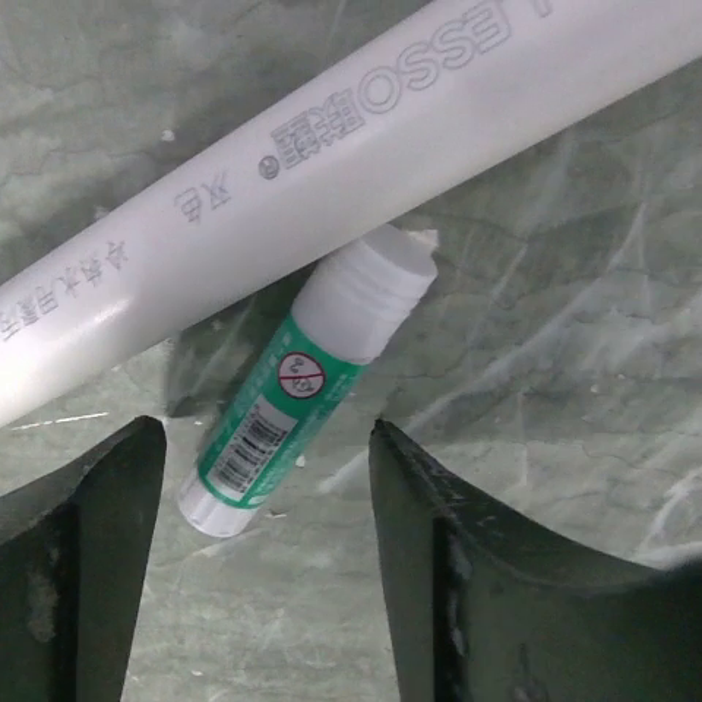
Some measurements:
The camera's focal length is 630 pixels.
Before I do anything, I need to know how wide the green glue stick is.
1.8 cm

